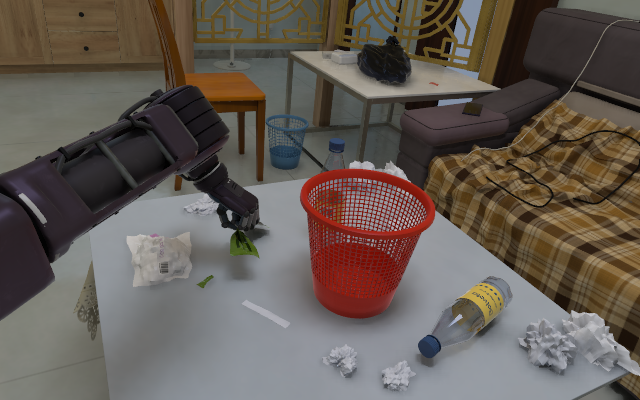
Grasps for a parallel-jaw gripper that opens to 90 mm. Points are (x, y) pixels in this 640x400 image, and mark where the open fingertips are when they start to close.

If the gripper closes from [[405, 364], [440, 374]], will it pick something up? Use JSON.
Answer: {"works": false, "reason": "misses"}

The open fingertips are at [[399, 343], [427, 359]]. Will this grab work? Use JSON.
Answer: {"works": false, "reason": "finger_hits_object"}

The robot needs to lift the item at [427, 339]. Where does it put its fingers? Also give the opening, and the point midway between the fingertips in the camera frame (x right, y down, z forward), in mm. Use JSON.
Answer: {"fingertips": [[411, 346], [444, 358]], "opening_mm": 55, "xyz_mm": [173, 245, 752]}

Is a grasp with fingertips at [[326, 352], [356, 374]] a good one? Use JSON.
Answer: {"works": true}

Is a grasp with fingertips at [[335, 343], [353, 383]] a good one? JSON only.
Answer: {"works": true}

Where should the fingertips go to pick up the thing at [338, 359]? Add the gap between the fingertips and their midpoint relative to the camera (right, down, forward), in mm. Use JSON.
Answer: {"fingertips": [[326, 348], [361, 373]], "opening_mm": 70, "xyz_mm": [37, 253, 735]}

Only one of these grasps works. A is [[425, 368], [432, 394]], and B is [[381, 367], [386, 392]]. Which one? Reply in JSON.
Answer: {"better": "B", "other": "misses"}

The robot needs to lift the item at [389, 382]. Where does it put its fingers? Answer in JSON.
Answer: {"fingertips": [[372, 377], [420, 375]]}

